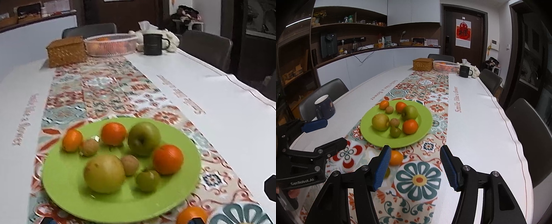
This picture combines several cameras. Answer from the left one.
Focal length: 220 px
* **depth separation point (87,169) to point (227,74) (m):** 0.48
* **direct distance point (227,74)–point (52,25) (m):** 1.63
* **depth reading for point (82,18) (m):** 2.13
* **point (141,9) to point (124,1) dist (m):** 0.22
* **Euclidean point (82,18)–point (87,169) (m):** 2.23
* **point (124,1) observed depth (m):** 2.27
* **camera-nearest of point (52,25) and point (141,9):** point (52,25)
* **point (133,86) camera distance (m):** 0.61
